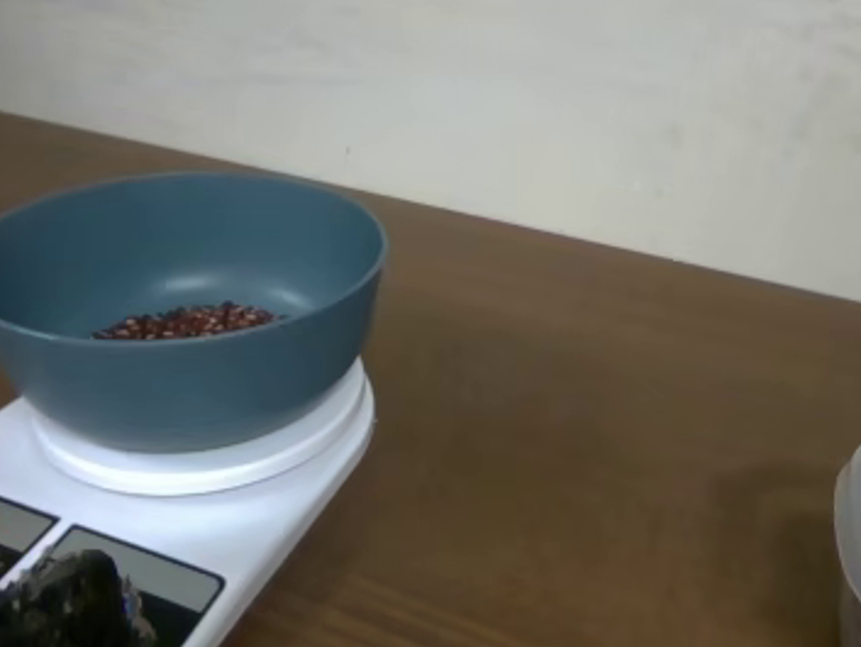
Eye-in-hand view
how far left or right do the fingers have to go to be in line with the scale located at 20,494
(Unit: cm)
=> Left 19.3 centimeters.
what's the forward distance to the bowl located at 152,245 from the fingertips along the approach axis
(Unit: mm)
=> 301 millimeters.
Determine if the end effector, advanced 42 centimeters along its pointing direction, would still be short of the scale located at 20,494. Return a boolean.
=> False
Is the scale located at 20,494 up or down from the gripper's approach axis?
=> Down.
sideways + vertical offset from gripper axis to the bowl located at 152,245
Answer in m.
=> Left 0.182 meters and down 0.065 meters.
